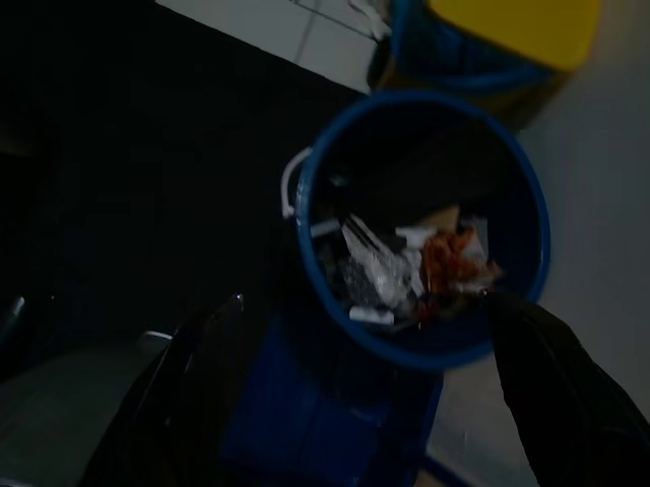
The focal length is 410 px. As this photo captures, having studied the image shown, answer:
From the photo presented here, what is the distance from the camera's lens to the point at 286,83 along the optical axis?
529mm

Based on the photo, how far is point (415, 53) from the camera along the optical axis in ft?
1.356

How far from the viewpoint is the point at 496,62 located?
0.377 m

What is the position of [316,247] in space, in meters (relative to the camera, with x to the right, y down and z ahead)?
(-0.009, 0.008, 0.350)

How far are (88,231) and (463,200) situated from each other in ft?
1.286

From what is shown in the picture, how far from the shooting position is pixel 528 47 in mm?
364

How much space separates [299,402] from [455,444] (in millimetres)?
174

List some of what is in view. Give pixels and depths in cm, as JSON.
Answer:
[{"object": "blue bucket", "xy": [537, 223], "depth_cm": 34.6}]

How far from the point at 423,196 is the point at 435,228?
3.3 cm

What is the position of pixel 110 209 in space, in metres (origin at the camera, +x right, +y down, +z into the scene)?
(-0.242, -0.031, 0.456)

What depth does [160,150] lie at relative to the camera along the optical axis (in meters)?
0.479

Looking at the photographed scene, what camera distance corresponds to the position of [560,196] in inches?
14.02

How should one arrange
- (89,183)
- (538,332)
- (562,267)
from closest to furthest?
(538,332)
(562,267)
(89,183)

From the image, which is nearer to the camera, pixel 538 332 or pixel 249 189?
pixel 538 332

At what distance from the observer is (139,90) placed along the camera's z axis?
48.6 centimetres

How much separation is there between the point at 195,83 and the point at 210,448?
49.8 centimetres

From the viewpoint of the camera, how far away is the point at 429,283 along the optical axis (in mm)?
374

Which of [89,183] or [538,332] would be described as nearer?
[538,332]
